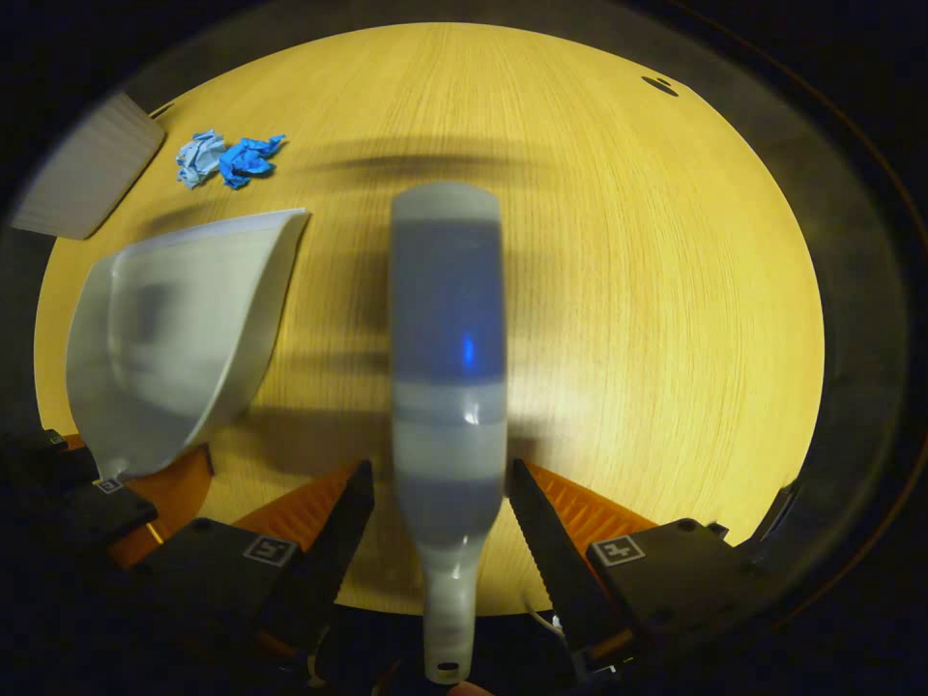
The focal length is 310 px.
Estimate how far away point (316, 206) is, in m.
0.137
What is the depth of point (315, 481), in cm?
11.3
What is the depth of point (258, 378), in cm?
13.0
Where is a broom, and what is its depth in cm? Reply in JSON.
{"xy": [448, 366], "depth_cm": 10.1}
